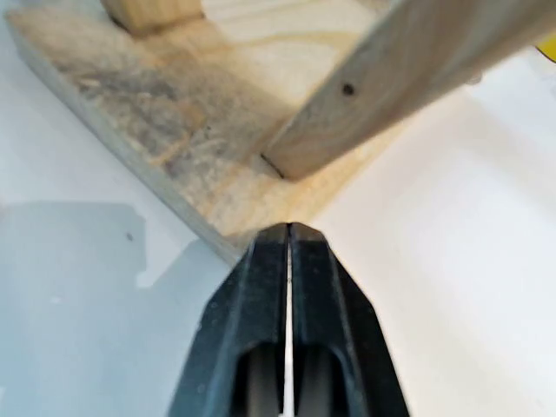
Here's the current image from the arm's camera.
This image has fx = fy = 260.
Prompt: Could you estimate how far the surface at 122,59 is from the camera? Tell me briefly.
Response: The camera is 0.116 m from the surface at 122,59.

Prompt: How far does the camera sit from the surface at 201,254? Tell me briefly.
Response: Somewhere near 0.113 m.

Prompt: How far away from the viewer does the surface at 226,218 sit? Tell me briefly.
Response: 0.101 m, roughly.

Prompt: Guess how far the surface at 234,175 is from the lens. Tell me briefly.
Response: Looks like 0.110 m.

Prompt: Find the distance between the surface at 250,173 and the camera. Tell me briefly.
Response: Looks like 0.112 m.

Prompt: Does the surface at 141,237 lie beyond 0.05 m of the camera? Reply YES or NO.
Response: YES

